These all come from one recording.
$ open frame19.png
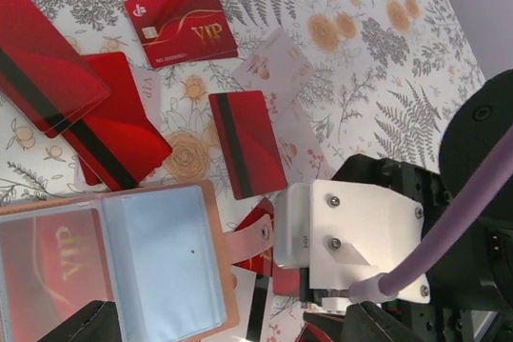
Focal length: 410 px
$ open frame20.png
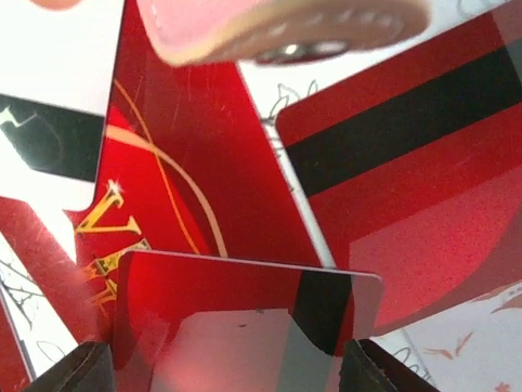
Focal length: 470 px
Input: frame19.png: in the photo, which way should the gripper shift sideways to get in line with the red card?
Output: Left.
